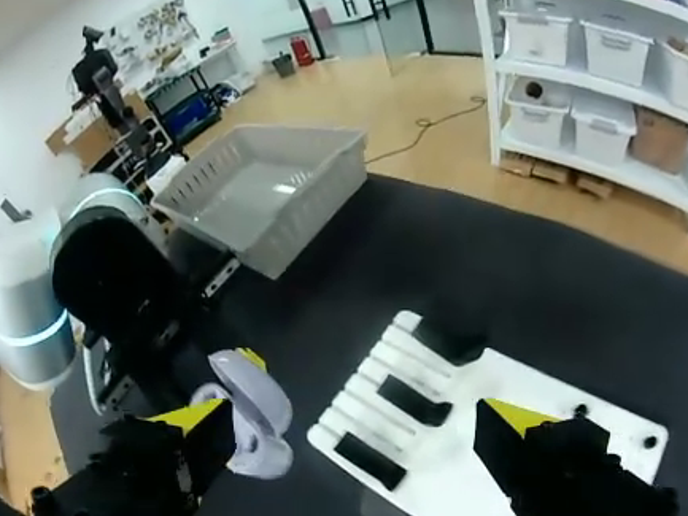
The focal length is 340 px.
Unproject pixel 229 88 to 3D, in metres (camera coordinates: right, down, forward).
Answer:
(-1.439, -2.130, 3.636)

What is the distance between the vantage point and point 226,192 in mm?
613

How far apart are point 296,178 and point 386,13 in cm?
320.0

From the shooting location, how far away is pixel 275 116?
2859 mm

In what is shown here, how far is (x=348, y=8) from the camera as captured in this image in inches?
121.63

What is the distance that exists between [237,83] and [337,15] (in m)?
1.49

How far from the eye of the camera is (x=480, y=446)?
0.09 meters

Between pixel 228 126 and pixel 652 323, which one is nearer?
pixel 652 323

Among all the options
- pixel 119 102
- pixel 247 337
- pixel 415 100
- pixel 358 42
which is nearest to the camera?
pixel 247 337

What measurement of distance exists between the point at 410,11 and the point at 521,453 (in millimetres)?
3770

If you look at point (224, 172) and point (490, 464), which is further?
point (224, 172)

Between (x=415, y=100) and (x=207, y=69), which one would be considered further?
(x=207, y=69)

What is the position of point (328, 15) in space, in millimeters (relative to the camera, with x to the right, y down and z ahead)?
(-249, -2976, 3310)

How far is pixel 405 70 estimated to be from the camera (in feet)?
9.14

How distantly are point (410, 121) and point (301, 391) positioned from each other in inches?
84.26

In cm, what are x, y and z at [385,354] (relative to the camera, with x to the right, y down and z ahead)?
(3.8, 8.9, 30.1)

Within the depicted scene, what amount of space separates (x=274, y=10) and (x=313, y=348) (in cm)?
486.1

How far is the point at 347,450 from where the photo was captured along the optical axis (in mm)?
232

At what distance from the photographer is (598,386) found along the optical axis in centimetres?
21.5

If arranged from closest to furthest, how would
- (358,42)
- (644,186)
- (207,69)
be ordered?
(644,186) < (358,42) < (207,69)

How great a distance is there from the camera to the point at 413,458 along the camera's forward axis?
9.14 inches

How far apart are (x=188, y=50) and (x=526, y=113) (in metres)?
4.08

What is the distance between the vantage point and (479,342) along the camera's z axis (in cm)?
24.5
